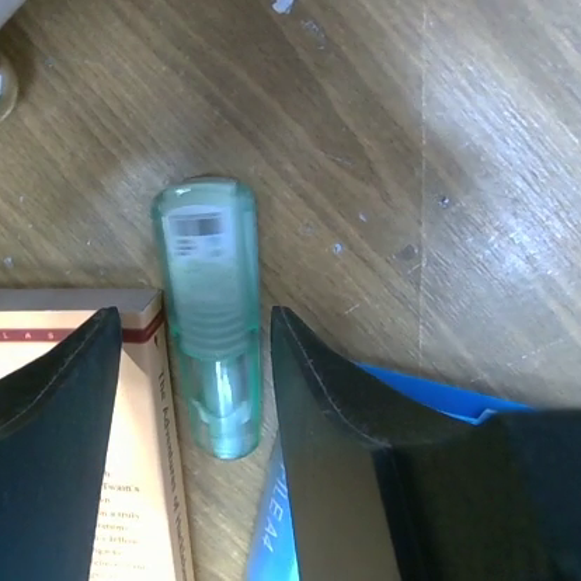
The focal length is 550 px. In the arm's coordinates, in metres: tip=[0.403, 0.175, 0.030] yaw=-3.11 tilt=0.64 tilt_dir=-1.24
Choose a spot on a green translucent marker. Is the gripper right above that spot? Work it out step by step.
Green translucent marker: at (211, 315)
Where the gripper would land: (195, 318)
Offset right in the image ≈ 0.005 m
Offset up in the image ≈ 0.001 m
Image right, in the arm's axes = (cos(yaw), sin(yaw)) = (cos(-3.11), sin(-3.11)) = (-1.000, -0.032)
Image up, in the arm's axes = (-sin(yaw), cos(yaw)) = (0.032, -1.000)
Move = offset right × image right + offset up × image up = 0.005 × (-1.000, -0.032) + 0.001 × (0.032, -1.000) = (-0.005, -0.001) m
New position = tip + move = (0.403, 0.175) + (-0.005, -0.001) = (0.398, 0.174) m
Distance to move = √((-0.005)² + (-0.001)²) = 0.005 m
Lined up (within 0.02 m)? 0.005 < 0.02, so yes
